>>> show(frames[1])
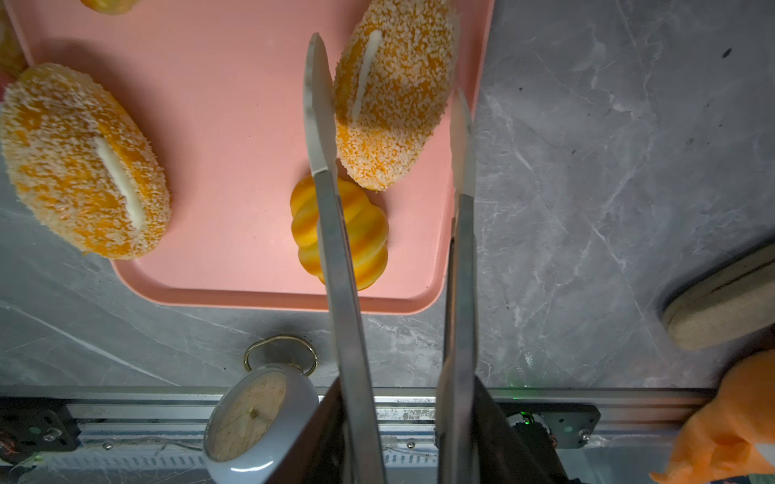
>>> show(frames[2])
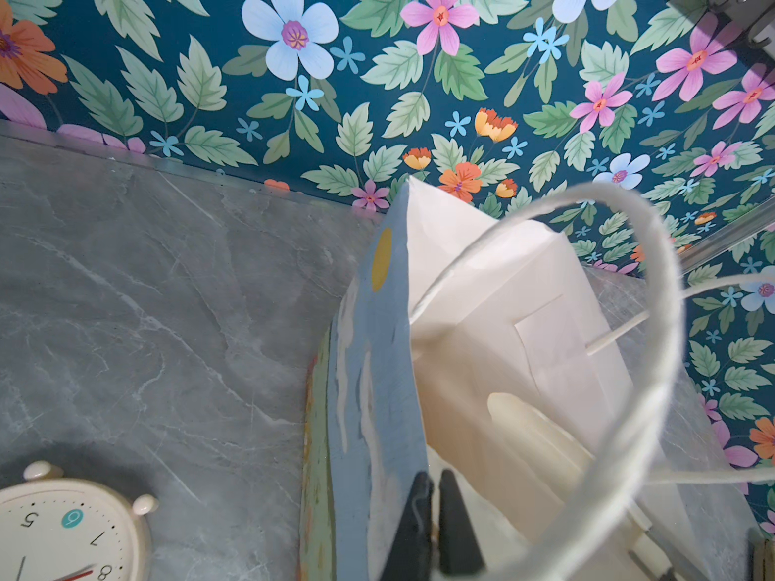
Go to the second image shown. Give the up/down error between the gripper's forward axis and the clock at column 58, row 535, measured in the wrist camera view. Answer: Down by 5.5 inches
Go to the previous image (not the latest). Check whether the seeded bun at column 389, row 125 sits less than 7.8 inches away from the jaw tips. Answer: Yes
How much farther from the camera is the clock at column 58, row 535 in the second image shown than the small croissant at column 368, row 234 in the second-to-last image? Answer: 1.3 inches
